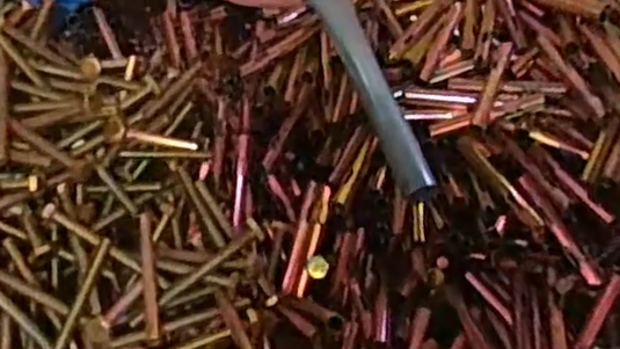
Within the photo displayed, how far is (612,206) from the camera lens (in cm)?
49.3

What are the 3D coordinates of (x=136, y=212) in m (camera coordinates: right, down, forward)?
(-0.127, 0.026, 0.546)

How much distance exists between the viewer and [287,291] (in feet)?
1.808

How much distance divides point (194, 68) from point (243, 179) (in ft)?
0.342

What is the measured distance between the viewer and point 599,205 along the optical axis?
1.630ft

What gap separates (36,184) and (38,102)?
7.5cm

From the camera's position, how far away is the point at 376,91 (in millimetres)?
534

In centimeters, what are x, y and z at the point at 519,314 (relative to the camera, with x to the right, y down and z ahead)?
(14.2, 9.3, 53.1)

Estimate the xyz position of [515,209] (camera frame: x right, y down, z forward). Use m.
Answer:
(0.136, 0.021, 0.510)

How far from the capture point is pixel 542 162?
53.1 centimetres

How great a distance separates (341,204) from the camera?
1.703ft

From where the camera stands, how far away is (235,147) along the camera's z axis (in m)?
0.562

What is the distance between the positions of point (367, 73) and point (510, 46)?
4.37 inches

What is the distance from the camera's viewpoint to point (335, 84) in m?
0.571

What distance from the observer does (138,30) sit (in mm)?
639

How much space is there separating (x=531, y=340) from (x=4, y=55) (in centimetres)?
42.2

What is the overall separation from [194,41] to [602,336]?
382mm
